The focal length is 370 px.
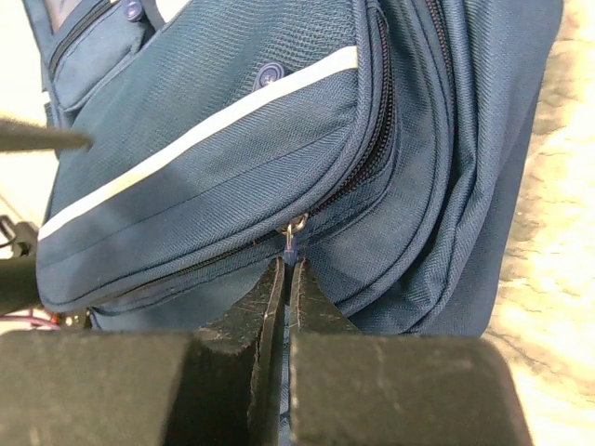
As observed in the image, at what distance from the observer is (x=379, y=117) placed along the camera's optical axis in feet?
0.42

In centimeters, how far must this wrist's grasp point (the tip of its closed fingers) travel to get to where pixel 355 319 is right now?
3.8

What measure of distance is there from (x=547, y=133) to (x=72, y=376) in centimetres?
19.4

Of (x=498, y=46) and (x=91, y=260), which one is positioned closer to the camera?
(x=498, y=46)

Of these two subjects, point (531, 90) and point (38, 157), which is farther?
point (38, 157)

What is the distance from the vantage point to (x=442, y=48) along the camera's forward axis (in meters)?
0.13

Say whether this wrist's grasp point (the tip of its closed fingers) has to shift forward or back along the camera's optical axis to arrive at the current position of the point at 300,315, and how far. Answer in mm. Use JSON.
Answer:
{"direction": "back", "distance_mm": 62}

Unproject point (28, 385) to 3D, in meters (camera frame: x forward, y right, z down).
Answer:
(0.031, -0.024, 0.014)

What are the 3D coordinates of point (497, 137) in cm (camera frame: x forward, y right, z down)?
(13.0, 6.9, -3.0)

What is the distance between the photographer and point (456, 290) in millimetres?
154

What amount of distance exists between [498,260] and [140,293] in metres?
0.18

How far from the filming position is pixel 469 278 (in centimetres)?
15.4

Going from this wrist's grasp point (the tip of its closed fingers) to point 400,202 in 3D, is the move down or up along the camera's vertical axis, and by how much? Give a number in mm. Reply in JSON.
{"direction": "up", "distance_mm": 26}

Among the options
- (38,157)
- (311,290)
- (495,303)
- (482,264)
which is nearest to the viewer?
(311,290)

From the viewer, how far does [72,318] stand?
1.362 feet

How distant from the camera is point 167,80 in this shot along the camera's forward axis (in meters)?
0.17

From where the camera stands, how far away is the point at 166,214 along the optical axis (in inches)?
6.48

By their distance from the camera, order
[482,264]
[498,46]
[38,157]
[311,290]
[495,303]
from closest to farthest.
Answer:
1. [311,290]
2. [498,46]
3. [482,264]
4. [495,303]
5. [38,157]

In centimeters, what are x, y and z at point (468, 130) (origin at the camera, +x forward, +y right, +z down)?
(13.4, 6.0, -3.3)

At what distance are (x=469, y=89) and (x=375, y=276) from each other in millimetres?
78

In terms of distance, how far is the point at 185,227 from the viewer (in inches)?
6.14

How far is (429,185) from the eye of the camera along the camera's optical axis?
0.14 m

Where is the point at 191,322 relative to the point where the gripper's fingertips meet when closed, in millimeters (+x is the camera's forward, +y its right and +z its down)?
(43, -54, 35)

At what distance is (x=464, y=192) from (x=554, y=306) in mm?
80

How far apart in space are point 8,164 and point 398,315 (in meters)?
0.62

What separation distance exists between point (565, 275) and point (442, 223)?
73mm
